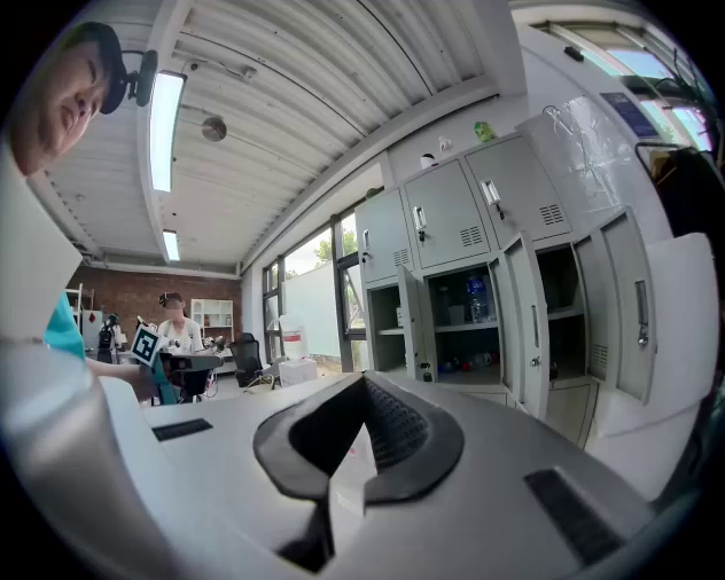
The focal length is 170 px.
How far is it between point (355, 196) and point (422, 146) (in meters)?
0.944

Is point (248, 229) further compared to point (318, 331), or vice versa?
point (248, 229)

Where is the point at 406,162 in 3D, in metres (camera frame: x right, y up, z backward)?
(0.366, 1.068, -1.222)

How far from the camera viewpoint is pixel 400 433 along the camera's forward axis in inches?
2.71

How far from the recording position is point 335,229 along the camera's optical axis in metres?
2.132

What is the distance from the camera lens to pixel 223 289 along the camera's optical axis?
3624 mm

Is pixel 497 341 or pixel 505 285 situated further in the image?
pixel 497 341

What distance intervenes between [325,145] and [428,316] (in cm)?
186.2

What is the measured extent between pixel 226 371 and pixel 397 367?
4.221 meters

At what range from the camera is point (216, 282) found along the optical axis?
3526mm

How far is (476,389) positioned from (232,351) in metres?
3.060

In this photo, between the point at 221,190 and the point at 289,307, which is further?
the point at 289,307

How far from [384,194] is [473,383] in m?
0.909

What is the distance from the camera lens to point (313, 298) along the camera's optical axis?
2484 millimetres

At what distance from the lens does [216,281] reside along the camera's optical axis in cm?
353.0

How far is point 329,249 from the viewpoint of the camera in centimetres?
232.8

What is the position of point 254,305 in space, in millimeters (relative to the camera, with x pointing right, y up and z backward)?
(-2388, -347, -3464)

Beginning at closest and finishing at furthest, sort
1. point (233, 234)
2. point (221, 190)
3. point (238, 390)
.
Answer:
point (221, 190) → point (238, 390) → point (233, 234)

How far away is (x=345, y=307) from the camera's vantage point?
1.980 metres

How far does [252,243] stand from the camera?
317.0 cm

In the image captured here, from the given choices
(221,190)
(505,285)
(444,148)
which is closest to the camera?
(505,285)

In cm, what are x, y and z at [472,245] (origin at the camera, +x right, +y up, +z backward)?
(38.4, 15.5, -53.7)

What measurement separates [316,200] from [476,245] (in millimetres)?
2006
